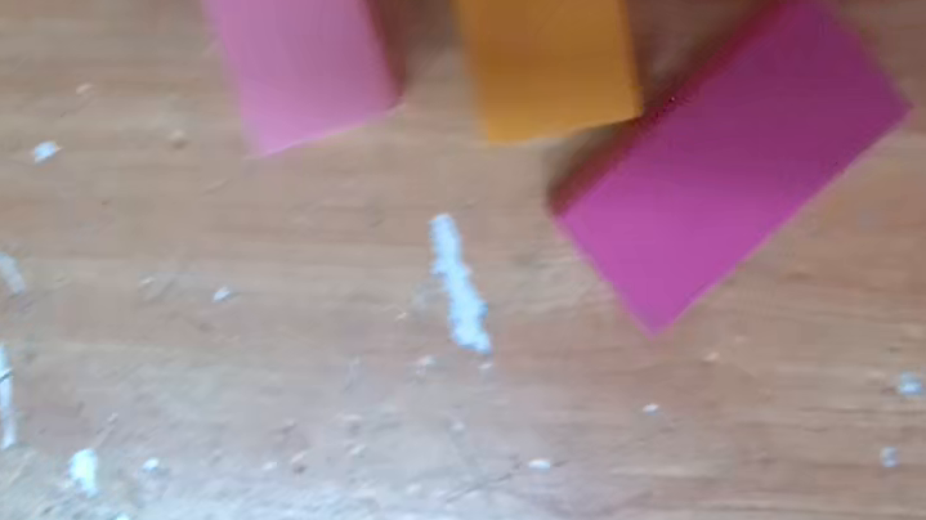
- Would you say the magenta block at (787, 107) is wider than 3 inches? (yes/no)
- No
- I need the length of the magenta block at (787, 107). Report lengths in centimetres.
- About 6.0 centimetres
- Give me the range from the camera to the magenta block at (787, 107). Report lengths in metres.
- About 0.158 metres
